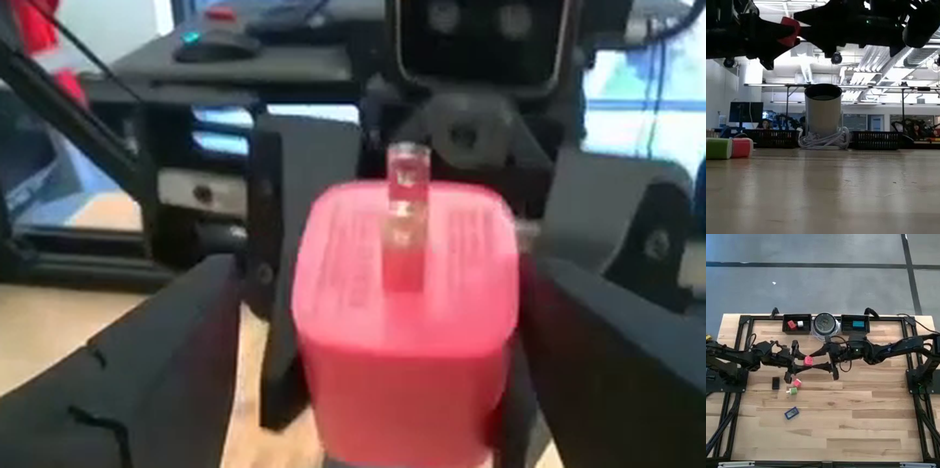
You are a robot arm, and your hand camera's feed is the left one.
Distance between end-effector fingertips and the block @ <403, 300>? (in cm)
0.6 cm.
